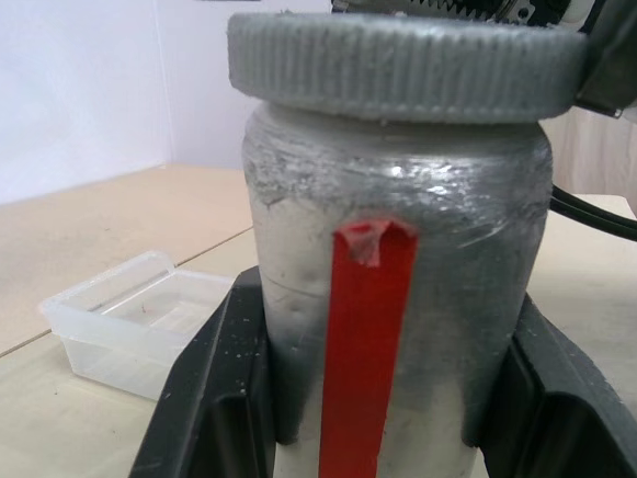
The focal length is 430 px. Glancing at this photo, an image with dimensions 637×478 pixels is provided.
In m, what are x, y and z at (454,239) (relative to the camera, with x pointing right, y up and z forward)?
(0.018, 0.000, 0.056)

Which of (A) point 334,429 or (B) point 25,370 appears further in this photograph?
(B) point 25,370

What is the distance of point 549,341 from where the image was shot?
0.218ft

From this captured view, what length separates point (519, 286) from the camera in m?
0.062

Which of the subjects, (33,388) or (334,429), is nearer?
(334,429)

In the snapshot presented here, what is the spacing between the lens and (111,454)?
18.1 cm

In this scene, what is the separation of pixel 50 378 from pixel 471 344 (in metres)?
0.250

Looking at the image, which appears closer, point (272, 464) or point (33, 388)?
point (272, 464)

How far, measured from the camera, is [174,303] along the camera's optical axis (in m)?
0.298

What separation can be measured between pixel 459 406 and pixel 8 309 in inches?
13.50

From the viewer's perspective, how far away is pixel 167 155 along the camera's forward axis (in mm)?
823

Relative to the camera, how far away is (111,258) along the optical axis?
0.392 metres

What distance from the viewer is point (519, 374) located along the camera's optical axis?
63 mm

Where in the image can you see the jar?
(395,302)

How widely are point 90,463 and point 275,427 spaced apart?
150 mm

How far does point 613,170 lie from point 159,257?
82.6 centimetres

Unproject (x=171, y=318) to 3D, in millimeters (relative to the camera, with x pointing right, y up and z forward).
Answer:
(-95, -52, 280)

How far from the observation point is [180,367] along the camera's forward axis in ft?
0.210
